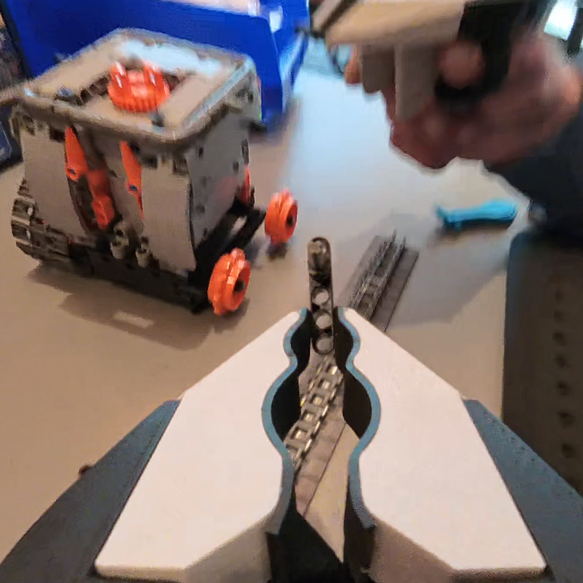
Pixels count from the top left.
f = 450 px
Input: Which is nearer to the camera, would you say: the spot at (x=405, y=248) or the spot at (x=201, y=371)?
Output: The spot at (x=201, y=371).
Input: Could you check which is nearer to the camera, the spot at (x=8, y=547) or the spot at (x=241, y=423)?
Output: The spot at (x=241, y=423).
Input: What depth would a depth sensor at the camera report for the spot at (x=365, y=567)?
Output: 68 mm.
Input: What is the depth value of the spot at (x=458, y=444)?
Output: 78 mm.
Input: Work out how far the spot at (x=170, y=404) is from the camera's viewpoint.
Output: 93 mm.
